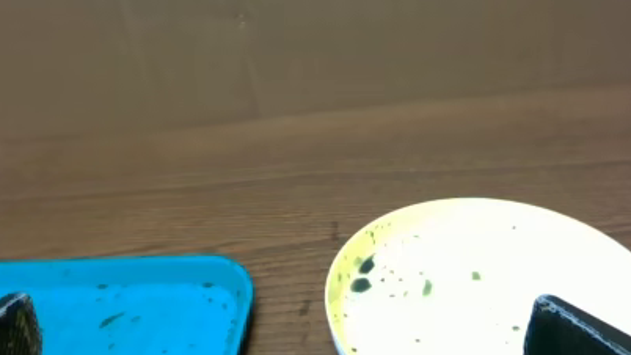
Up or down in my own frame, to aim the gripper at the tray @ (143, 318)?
Move down.
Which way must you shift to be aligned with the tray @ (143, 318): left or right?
Left, that's it.
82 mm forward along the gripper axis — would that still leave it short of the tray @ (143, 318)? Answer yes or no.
yes
